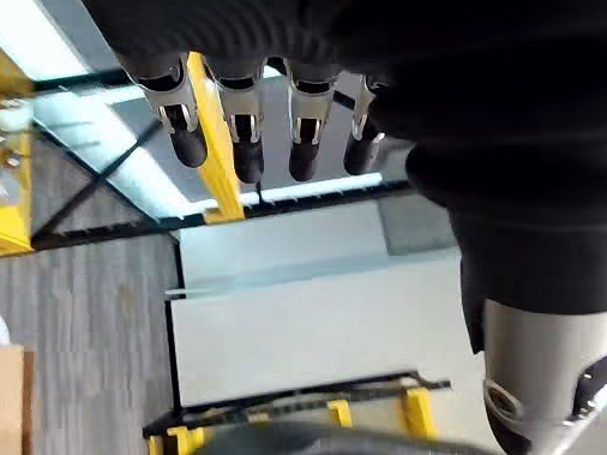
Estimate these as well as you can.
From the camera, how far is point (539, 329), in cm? Depth: 11.2 centimeters.
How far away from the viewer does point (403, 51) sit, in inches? 3.0 inches from the camera.
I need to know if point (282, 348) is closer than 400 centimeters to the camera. Yes.
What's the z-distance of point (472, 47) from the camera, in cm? Approximately 6.9 centimeters.
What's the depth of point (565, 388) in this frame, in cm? Roughly 12.5 centimeters from the viewpoint.
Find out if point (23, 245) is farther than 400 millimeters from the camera Yes.
